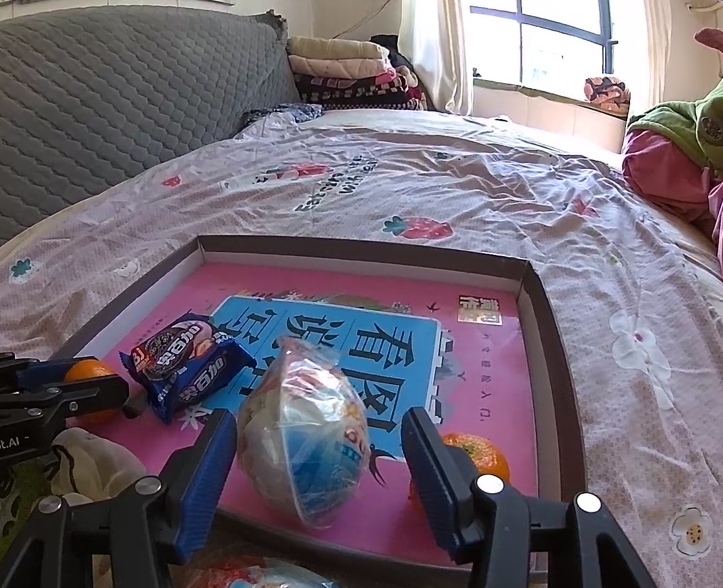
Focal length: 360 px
Give me the range from the camera to pixel <306, 484>. Use centimeters.
About 9.4 centimetres.
What depth would a depth sensor at the camera report for the shallow tray near <559, 381>? Use centimeters.
About 15.9 centimetres.
please estimate depth for the wrapped egg-shaped treat near <304, 430>
Use centimeters.
About 9.7 centimetres.
